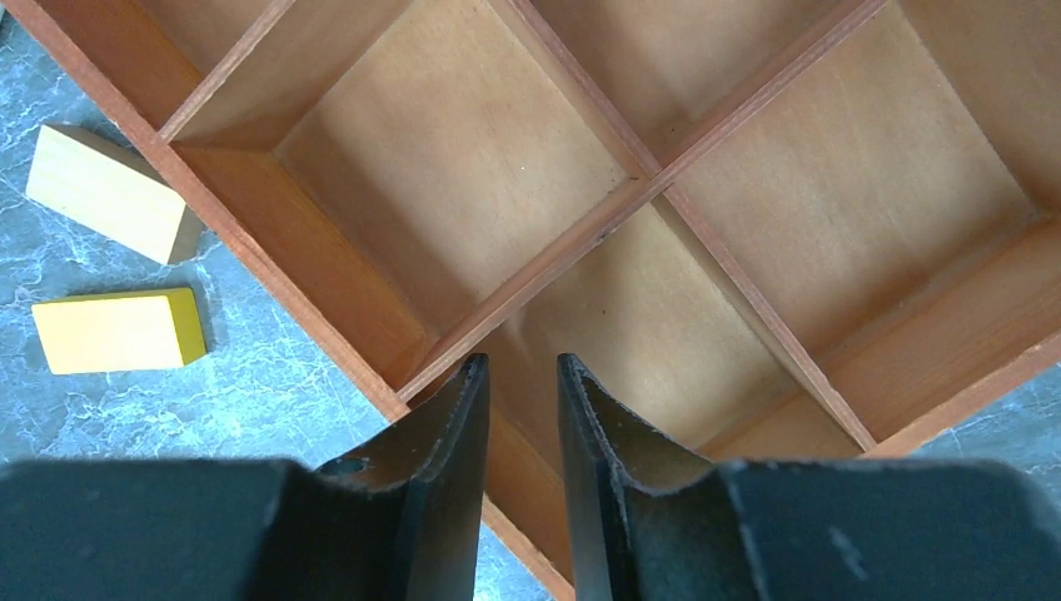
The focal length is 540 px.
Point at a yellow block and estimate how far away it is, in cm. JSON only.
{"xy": [120, 329], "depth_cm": 17.9}
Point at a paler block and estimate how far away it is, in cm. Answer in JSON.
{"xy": [113, 195], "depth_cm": 16.8}
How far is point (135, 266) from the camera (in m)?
0.186
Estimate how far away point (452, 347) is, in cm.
14.1
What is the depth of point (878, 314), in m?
0.166
